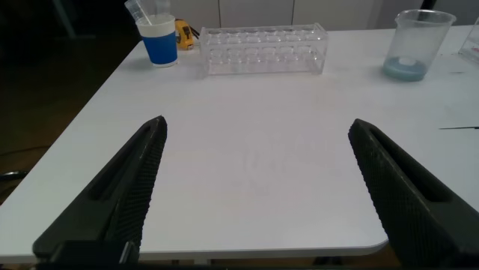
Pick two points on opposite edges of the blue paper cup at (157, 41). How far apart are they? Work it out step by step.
Actual size ≈ 6.6 cm
Edge pixels: (145, 46), (175, 36)
Size in the image = √((175 - 145)² + (46 - 36)²) = 32 px
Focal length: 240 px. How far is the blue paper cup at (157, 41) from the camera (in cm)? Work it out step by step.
Distance = focal length × actual size / size in the image = 240 × 6.6 / 32 = 49.5 cm
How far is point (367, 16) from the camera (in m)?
1.056
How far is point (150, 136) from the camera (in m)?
0.098
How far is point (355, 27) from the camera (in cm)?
110.9
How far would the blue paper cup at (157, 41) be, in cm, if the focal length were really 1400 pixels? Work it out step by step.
Distance = focal length × actual size / size in the image = 1400 × 6.6 / 32 = 288.8 cm
